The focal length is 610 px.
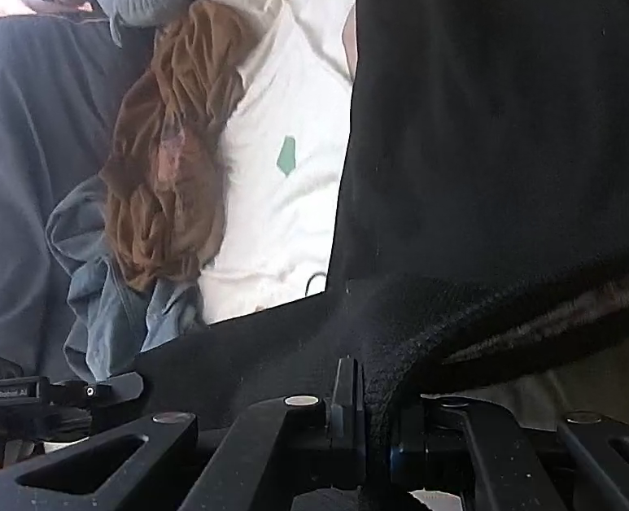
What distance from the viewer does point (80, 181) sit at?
0.932 meters

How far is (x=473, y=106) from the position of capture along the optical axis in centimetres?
30.6

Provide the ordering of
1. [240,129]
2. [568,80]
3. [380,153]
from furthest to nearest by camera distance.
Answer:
[240,129], [380,153], [568,80]

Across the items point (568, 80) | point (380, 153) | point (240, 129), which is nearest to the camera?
point (568, 80)

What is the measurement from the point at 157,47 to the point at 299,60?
301 millimetres

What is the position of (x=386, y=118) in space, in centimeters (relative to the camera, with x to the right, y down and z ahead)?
(4.4, -8.5, 36.9)

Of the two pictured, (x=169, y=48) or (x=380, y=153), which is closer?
(x=380, y=153)

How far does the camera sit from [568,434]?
0.079m

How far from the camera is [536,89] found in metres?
0.270

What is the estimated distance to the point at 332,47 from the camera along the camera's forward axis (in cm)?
53.6

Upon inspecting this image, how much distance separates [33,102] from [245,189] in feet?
1.491

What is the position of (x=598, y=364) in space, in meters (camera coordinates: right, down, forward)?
(0.115, 0.046, 0.226)

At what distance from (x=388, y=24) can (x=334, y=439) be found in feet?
1.113

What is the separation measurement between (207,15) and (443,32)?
48.9cm

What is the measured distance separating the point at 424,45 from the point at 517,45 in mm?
78

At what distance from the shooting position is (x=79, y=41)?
88.7 cm

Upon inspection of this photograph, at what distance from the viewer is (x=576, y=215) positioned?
0.238 metres

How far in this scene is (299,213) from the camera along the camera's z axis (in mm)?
561

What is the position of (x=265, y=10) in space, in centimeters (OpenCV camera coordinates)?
(-6.4, -29.7, 69.2)

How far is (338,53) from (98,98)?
532 mm

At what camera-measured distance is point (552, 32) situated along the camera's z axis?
260 mm
